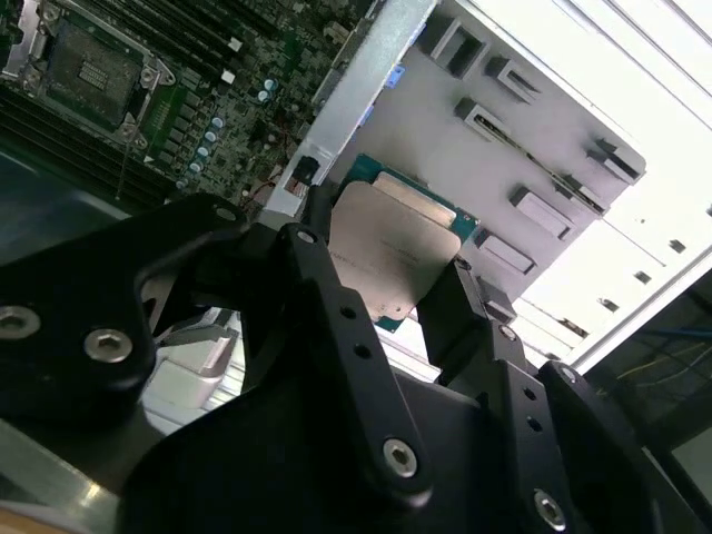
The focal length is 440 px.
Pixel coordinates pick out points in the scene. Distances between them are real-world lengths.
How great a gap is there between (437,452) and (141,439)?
0.152 feet

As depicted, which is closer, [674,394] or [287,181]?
[287,181]

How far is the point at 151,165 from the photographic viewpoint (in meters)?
0.353

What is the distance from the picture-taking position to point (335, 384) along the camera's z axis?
70 mm

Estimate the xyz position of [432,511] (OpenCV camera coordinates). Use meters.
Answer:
(0.011, 0.036, 0.063)

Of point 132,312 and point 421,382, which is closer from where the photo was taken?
point 132,312

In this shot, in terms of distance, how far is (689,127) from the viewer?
1.159ft

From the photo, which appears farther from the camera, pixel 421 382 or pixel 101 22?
pixel 101 22

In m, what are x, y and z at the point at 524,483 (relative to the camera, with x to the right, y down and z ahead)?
(0.027, 0.034, 0.069)

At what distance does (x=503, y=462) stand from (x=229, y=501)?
1.82 inches

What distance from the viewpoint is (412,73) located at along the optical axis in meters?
0.330

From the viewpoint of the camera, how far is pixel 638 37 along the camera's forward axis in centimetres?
32.2

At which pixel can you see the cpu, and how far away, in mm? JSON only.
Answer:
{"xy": [396, 251], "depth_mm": 142}

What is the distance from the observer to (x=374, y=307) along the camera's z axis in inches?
6.01

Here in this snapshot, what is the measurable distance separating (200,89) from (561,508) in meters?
0.341

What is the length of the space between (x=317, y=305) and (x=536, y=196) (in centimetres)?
33.2

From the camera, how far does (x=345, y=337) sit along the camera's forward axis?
0.257ft

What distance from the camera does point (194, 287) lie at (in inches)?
3.94
